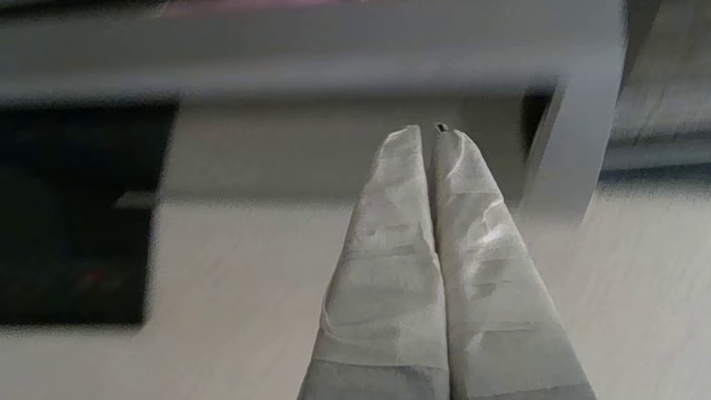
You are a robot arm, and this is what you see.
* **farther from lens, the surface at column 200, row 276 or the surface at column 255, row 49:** surface at column 200, row 276
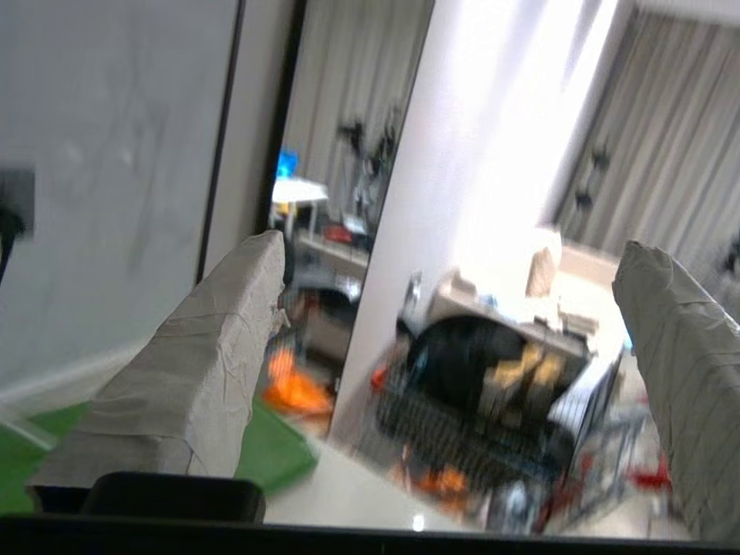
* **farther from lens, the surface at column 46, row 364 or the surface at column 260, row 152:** surface at column 260, row 152
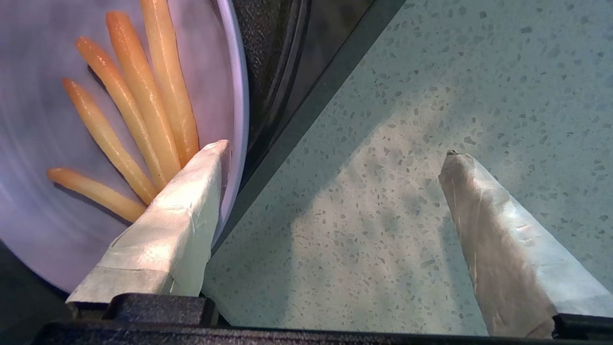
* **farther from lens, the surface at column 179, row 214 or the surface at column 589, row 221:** surface at column 589, row 221
